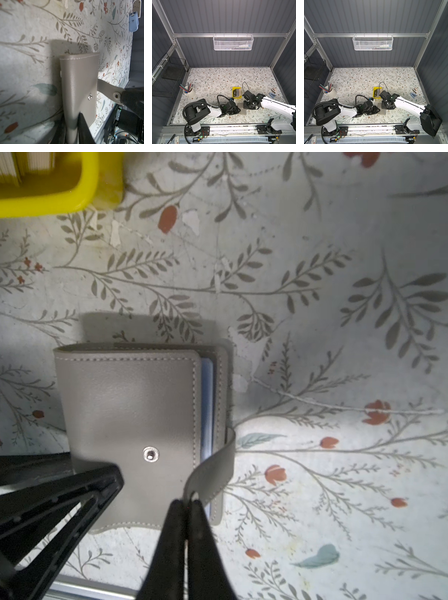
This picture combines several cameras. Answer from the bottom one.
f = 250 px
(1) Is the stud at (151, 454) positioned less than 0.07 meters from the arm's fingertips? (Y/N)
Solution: Y
